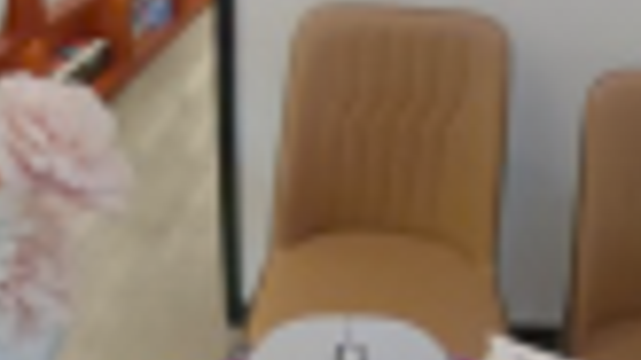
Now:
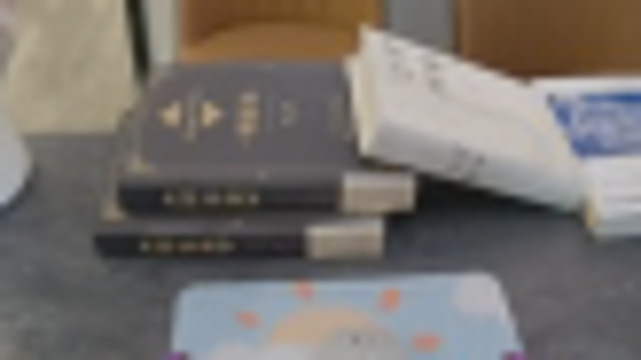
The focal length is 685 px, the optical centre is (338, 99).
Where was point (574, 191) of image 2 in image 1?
out of view
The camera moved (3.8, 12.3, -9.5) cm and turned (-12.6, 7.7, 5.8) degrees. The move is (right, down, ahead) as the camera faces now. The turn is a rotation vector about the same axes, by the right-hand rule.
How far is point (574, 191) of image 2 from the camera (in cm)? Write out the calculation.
In image 1: out of view, so can't triangulate
Depth by eye ≈ 57.4 cm
